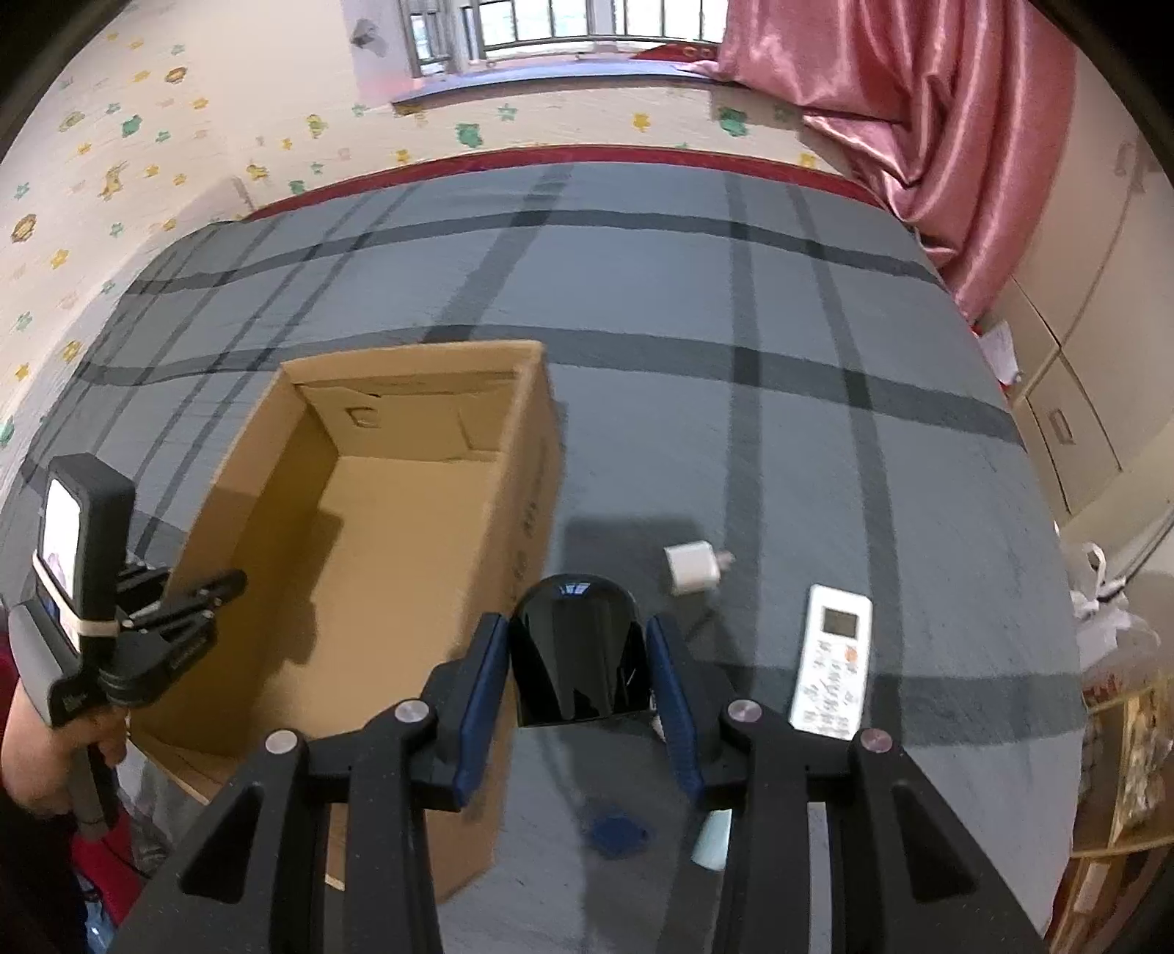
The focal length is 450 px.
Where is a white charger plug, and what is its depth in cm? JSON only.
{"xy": [690, 567], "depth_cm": 27.6}
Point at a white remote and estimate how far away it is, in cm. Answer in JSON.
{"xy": [833, 660], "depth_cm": 23.9}
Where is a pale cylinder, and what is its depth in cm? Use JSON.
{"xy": [712, 843], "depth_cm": 19.2}
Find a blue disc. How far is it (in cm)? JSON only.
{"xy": [616, 834], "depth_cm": 20.9}
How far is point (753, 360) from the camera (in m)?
0.393
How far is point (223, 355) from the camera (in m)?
0.511
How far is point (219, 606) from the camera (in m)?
0.217
